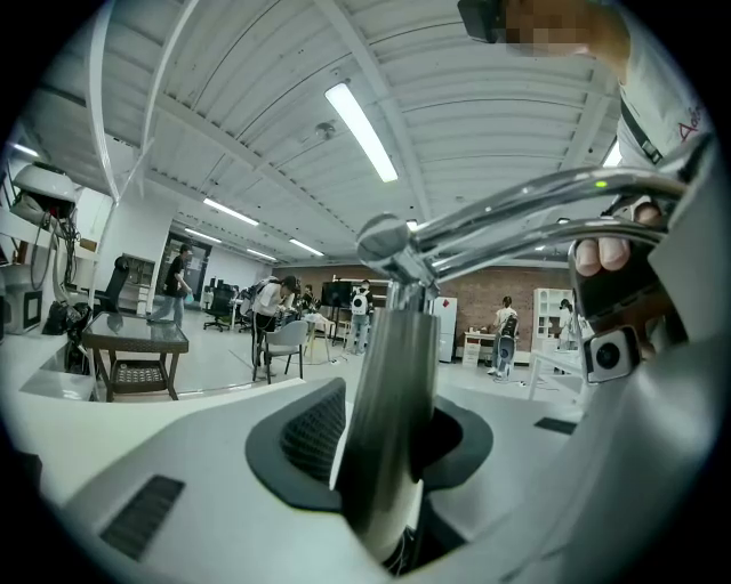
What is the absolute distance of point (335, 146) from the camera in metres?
1.762

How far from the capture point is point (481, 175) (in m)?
1.779

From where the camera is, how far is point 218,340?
8.774ft

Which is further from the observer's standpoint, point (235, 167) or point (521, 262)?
point (521, 262)

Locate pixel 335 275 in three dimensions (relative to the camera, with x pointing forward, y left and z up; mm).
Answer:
(4961, 799, 381)

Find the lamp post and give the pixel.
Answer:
[399,342]

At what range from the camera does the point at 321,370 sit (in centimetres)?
237.5

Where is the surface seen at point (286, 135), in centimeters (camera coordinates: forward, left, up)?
(157.2, 92.9, 187.1)

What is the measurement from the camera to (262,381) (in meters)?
1.662

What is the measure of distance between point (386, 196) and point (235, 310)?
15.544ft

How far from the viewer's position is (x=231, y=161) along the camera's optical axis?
1888 mm

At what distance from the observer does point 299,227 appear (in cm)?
416.1

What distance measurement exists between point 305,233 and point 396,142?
3635 mm

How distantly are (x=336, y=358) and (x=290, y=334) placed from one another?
1604 millimetres

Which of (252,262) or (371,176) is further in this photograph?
(252,262)

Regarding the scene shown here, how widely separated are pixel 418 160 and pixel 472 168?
2.341 feet

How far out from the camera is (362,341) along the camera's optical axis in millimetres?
3665

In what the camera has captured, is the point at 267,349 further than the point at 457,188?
No
